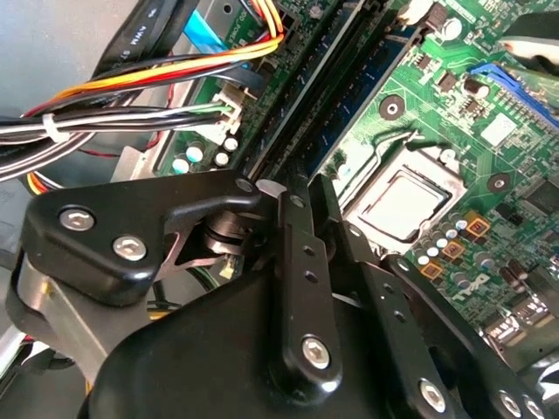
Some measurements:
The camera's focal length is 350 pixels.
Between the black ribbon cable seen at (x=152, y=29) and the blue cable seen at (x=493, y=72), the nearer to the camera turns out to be the black ribbon cable.
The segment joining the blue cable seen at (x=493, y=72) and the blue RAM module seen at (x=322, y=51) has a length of 2.9 inches.
